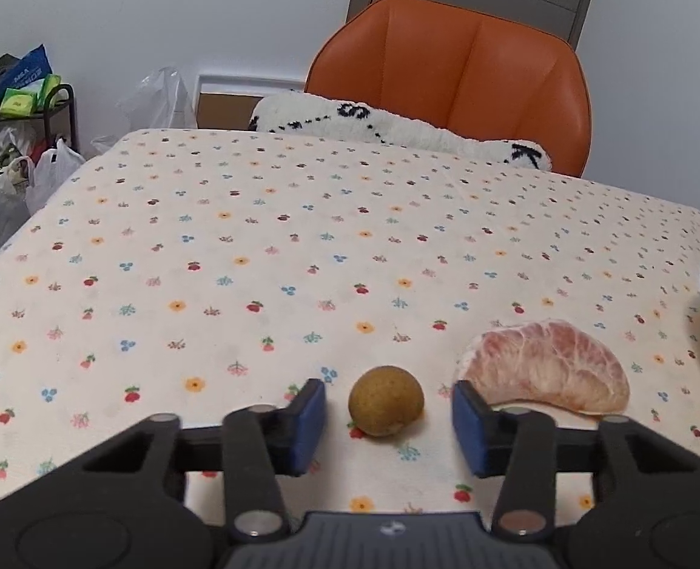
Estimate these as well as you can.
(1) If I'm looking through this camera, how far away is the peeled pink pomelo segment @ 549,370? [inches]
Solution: 7.3 in
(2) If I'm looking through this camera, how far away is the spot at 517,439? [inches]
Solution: 3.5 in
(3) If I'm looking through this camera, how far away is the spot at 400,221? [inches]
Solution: 12.0 in
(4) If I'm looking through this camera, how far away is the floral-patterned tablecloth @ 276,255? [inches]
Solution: 9.9 in
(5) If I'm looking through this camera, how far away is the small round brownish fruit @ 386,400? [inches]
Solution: 6.1 in
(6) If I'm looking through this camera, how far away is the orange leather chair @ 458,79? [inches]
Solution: 28.5 in
